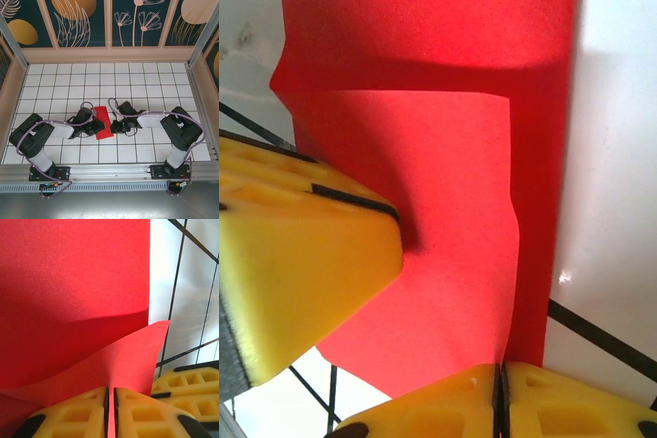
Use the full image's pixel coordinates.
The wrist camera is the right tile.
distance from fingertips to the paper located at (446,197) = 1.8 in
